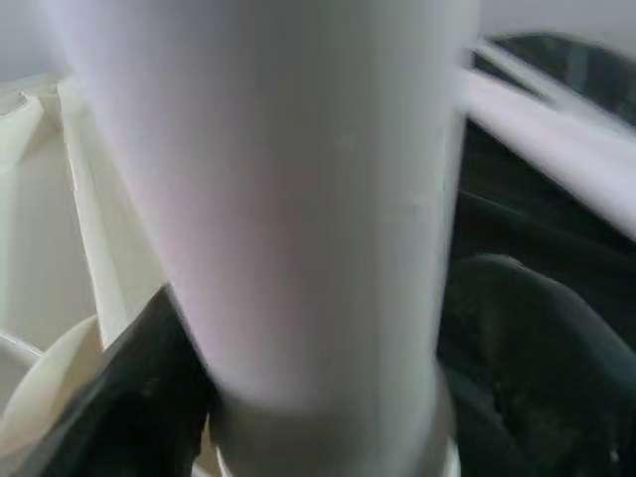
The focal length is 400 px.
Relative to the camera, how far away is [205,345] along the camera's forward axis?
0.062m

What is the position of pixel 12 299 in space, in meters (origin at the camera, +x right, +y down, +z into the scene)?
(-0.135, 0.030, 0.176)

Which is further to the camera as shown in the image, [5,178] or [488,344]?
[5,178]

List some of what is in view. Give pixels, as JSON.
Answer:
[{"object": "leg", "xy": [299, 199]}]

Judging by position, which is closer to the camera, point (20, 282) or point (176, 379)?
point (176, 379)

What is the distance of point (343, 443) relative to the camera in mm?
62

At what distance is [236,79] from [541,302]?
0.193 ft

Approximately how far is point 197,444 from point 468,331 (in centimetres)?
5.1

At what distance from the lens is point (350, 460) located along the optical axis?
0.063 m

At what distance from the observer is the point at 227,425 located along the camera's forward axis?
0.067 m

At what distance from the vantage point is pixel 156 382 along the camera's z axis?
0.191 ft

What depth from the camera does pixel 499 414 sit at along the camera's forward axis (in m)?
0.070

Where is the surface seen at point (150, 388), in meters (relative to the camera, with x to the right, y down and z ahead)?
(-0.024, 0.023, 0.058)

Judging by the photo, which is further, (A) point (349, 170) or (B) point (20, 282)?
(B) point (20, 282)

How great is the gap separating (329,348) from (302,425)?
0.048 feet

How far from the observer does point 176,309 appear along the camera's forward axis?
0.065 metres

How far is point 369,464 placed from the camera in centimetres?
6.4

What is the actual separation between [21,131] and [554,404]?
1.083 feet
